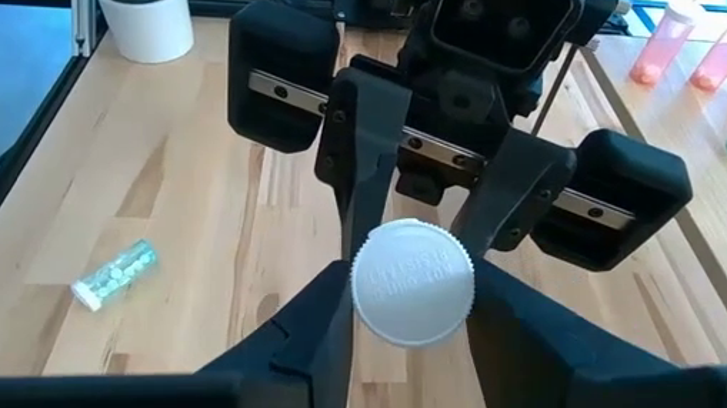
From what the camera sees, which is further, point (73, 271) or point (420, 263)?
point (73, 271)

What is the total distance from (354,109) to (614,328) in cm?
33.9

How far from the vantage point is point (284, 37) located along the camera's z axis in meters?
0.18

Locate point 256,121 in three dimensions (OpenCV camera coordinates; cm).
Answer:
(-4.9, -3.8, 21.3)

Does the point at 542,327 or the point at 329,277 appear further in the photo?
the point at 329,277

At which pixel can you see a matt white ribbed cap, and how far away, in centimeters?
[412,281], 9.5 centimeters

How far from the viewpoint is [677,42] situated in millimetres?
342

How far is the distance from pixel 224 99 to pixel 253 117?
13.80 inches

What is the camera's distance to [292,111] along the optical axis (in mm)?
209

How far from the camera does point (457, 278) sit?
0.10m

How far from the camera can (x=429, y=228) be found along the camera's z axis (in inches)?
3.84

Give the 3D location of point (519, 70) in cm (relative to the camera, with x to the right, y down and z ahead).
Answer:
(6.0, -5.2, 17.7)

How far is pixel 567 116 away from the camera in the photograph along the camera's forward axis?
22.39 inches

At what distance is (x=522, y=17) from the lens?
0.16 meters

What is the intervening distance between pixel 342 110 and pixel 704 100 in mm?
341

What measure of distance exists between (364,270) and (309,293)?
0.049 feet

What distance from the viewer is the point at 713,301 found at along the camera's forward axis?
414mm

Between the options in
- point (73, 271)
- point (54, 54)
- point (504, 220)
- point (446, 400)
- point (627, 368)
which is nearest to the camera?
point (627, 368)
